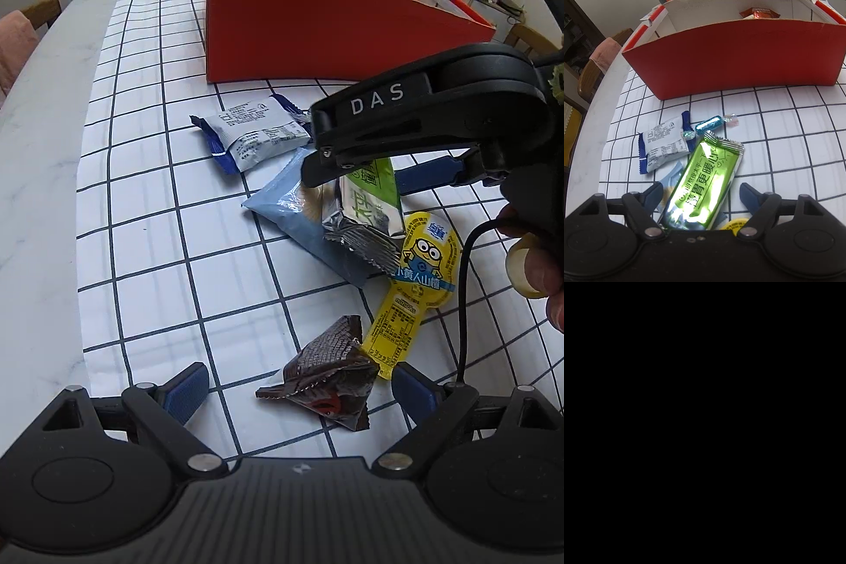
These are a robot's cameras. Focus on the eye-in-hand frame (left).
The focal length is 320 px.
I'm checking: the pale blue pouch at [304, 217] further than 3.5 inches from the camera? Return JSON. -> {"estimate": true}
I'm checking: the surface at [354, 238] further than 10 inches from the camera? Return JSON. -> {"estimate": false}
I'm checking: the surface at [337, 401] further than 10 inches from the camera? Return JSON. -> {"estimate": false}
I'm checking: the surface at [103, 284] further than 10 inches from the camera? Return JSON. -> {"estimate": false}
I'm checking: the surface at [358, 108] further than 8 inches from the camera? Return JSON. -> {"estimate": false}
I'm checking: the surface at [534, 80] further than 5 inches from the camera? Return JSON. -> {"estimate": false}
